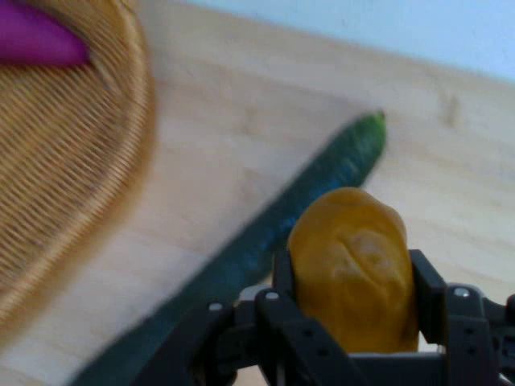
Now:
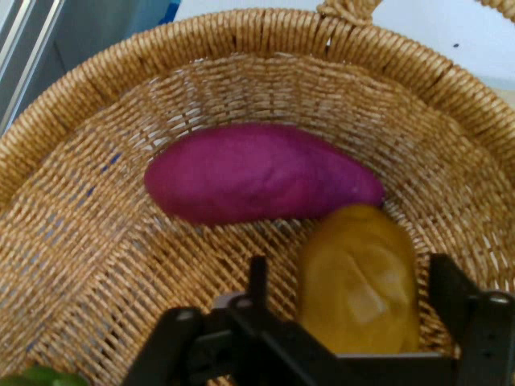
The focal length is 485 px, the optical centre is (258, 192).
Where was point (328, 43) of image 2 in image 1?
out of view
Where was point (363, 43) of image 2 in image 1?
out of view
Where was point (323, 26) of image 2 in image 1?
out of view
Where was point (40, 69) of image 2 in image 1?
out of view
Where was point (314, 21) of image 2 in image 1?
out of view
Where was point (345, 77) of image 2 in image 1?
out of view
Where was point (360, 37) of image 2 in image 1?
out of view
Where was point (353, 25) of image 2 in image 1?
out of view
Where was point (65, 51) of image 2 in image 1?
out of view
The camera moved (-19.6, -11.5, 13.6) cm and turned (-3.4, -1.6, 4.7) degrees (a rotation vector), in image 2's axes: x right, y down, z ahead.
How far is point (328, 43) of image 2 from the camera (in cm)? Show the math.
Same point in image 1: out of view, so can't triangulate
Depth by eye ≈ 21.6 cm
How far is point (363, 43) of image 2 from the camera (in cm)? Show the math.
Same point in image 1: out of view, so can't triangulate
Depth by eye ≈ 21.1 cm
